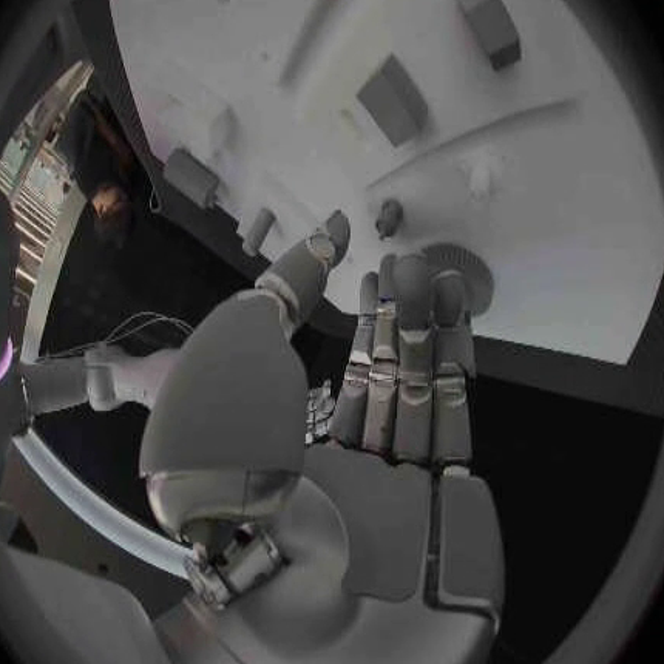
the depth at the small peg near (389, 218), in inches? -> Roughly 4.6 in.
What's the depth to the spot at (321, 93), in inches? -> That's 2.9 in.
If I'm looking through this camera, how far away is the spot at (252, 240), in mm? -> Looks like 169 mm.
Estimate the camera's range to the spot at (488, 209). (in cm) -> 8.3 cm.
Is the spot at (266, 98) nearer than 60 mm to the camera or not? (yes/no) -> no
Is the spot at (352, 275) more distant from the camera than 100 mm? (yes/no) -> yes
